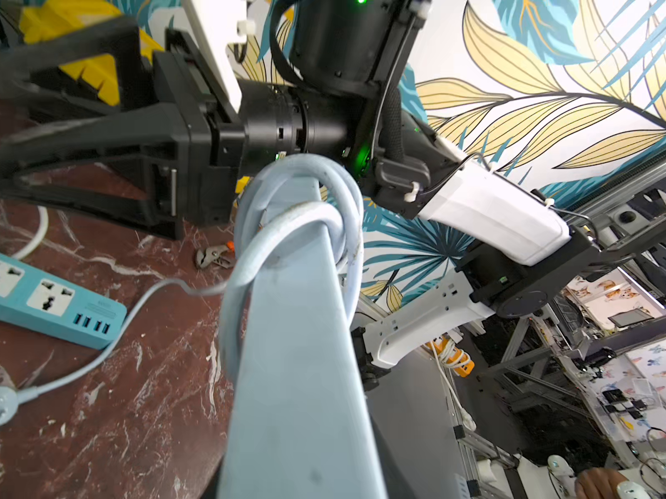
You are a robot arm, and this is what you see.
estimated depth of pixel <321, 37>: 6.3 inches
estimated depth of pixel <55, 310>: 11.2 inches
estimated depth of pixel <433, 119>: 23.2 inches
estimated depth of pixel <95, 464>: 10.9 inches
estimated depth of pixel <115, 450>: 11.6 inches
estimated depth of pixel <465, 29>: 19.9 inches
